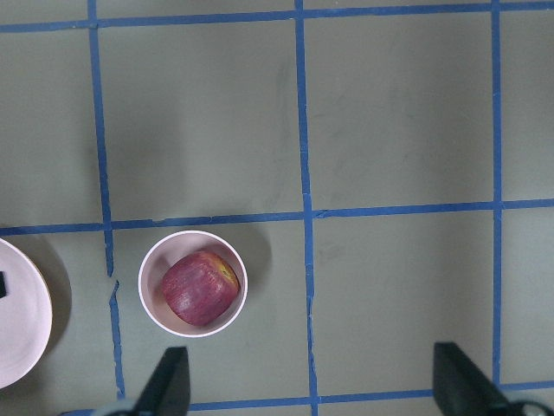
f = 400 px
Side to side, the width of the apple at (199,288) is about 81 mm.
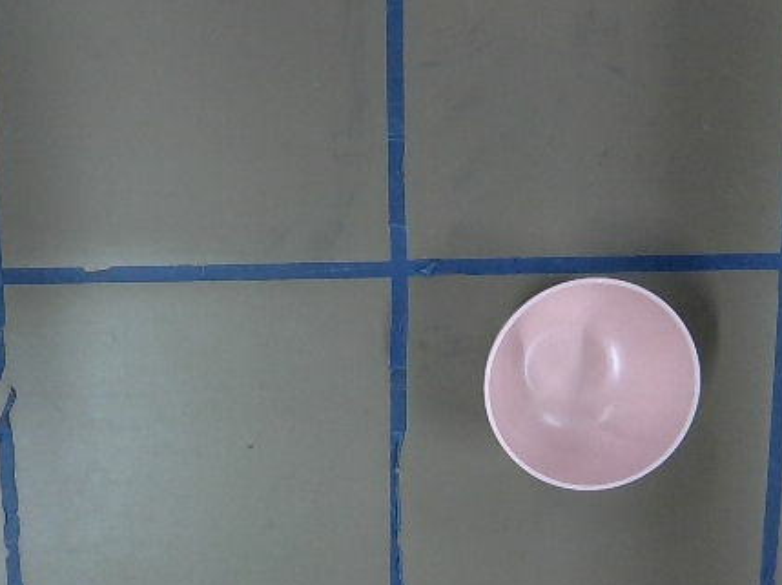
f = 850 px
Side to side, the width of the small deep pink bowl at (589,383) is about 119 mm.
